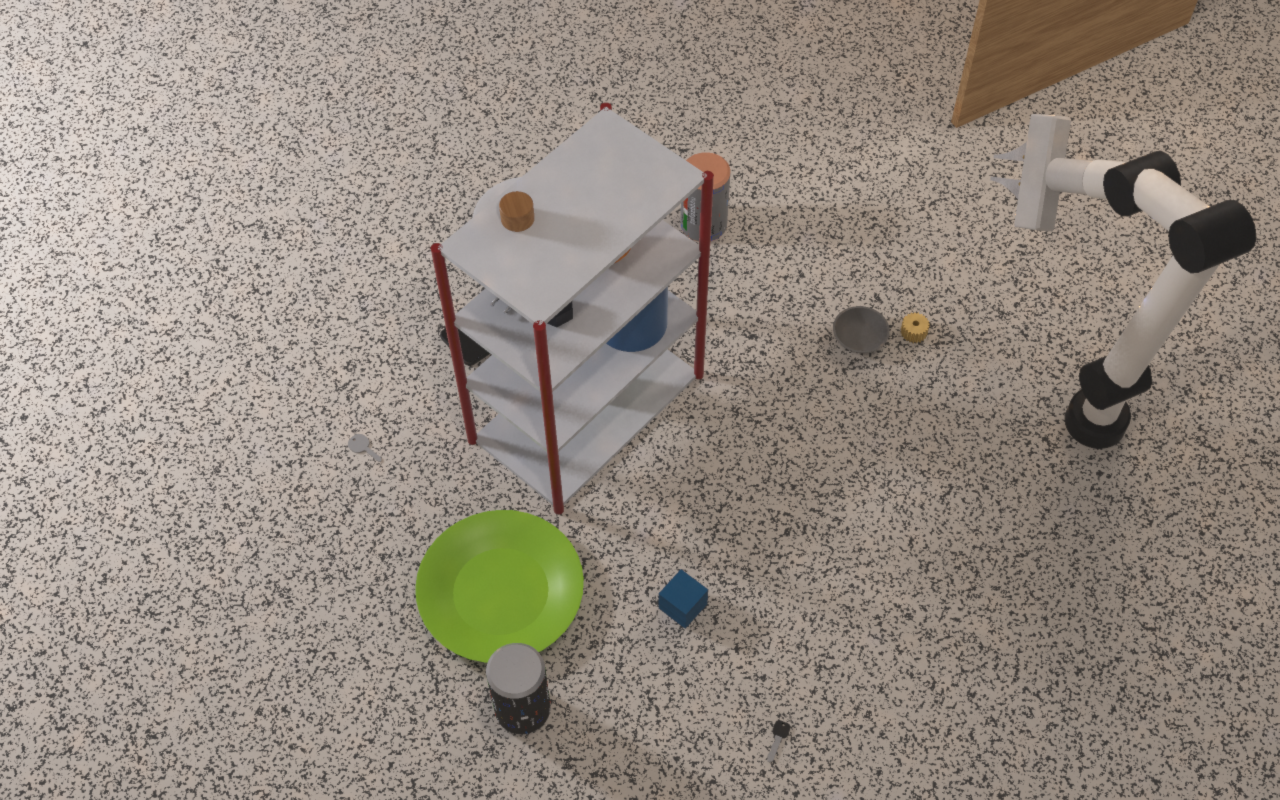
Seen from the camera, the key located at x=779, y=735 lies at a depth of 1.85 m.
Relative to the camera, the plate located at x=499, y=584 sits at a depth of 1.96 m.
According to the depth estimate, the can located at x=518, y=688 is 1.76 m from the camera.
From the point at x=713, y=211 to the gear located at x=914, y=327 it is 0.32 m.
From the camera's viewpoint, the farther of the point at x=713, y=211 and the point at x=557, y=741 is the point at x=713, y=211.
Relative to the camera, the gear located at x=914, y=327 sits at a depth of 2.14 m.
